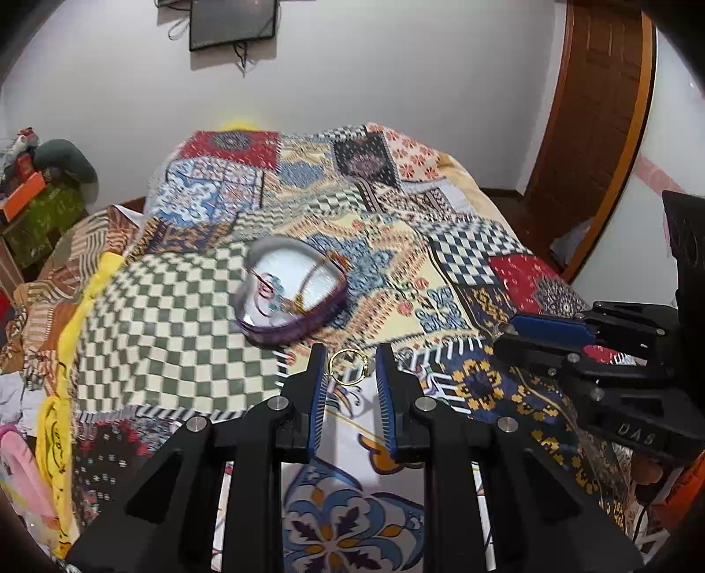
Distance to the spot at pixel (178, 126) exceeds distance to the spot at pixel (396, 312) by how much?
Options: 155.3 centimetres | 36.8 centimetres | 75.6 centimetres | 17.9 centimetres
75.6 centimetres
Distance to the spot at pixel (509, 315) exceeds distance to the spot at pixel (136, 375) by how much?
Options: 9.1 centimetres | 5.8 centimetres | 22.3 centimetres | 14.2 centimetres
9.1 centimetres
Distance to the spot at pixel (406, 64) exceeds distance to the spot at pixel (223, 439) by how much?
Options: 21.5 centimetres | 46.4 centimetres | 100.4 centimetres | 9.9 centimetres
100.4 centimetres
